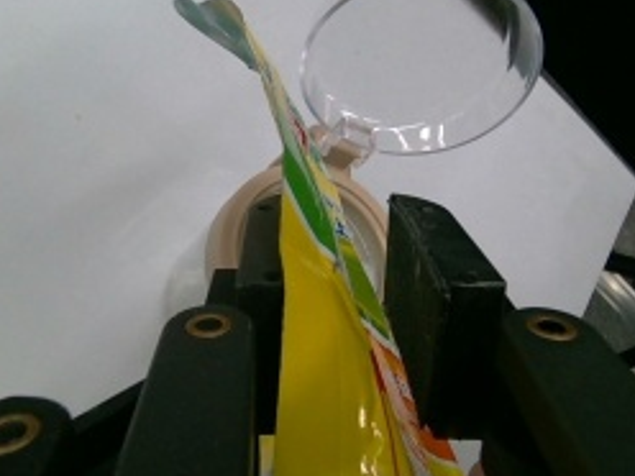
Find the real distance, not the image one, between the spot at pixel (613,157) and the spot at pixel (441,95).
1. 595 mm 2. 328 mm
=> 2
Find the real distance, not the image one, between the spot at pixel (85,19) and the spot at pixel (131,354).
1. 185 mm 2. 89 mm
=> 1
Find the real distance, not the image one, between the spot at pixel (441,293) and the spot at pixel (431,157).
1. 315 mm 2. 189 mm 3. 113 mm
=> 1
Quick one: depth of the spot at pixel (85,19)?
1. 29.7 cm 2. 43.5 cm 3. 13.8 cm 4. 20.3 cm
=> 1
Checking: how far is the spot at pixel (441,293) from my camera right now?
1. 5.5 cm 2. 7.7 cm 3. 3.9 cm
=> 2
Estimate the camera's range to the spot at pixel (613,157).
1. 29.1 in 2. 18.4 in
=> 2
